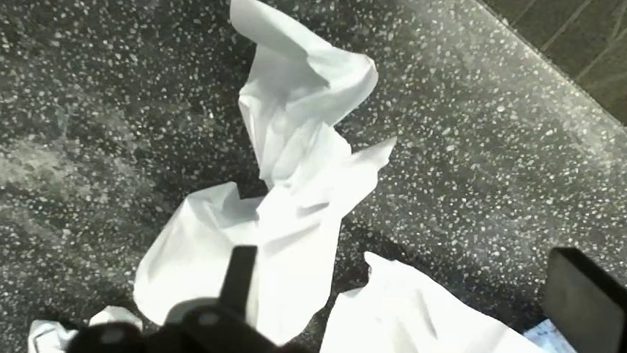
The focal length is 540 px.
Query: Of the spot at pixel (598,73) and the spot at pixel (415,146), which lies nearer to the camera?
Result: The spot at pixel (415,146)
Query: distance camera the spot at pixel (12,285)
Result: ~32.2 cm
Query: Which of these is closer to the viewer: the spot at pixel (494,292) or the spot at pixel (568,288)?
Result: The spot at pixel (568,288)
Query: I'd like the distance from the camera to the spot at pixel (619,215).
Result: ~31.3 cm
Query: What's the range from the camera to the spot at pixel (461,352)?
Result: ~32.6 cm
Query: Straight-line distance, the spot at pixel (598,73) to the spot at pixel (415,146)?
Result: ~104.6 cm
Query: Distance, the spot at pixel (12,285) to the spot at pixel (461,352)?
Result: ~27.6 cm
